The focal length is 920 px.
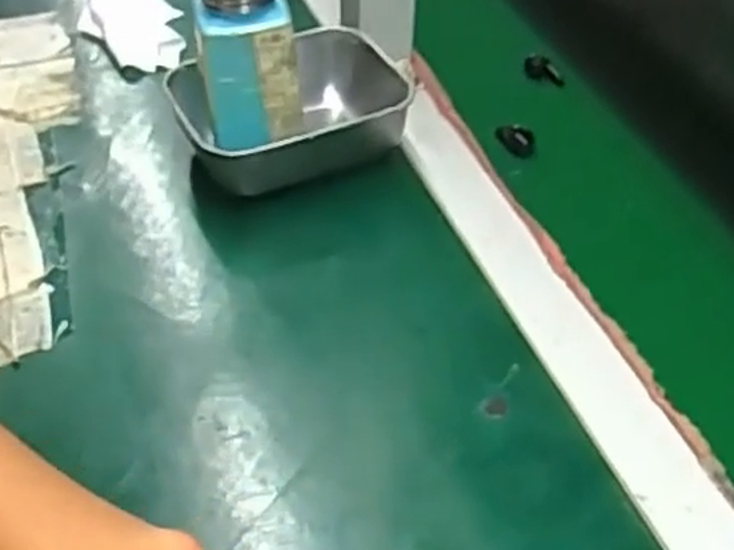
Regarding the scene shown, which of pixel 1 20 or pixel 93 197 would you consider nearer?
pixel 93 197

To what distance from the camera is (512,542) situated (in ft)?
1.256

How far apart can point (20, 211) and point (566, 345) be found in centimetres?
31.9

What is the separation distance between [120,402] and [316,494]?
0.352ft

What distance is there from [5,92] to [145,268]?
0.205 metres

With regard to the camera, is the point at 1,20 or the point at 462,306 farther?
the point at 1,20

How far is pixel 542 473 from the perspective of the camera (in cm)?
41.0

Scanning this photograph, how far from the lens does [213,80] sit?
1.671 ft

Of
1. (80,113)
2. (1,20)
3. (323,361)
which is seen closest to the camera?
(323,361)

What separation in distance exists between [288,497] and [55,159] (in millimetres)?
288

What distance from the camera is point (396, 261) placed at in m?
0.521

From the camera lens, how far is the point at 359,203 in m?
0.559

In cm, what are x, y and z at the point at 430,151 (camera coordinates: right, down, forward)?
(4.1, -8.0, 59.0)

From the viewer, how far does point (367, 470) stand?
1.360 feet

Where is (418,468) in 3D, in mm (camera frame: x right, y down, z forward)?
(23, 87, 414)

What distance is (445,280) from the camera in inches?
19.69

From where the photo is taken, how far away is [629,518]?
0.395m

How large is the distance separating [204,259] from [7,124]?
0.595 feet

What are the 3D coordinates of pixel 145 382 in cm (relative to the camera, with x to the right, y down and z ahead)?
(-10.9, 5.3, 45.4)

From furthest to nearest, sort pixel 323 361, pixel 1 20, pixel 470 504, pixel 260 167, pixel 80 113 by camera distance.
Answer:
pixel 1 20 → pixel 80 113 → pixel 260 167 → pixel 323 361 → pixel 470 504

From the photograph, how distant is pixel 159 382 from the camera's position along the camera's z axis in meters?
0.454

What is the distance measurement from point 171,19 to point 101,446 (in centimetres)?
38.8
